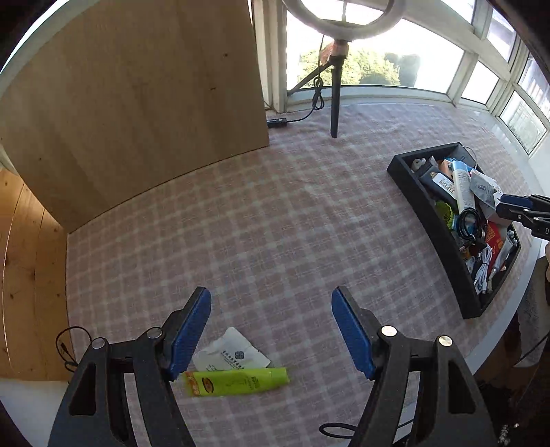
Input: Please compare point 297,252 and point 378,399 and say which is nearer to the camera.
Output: Point 378,399.
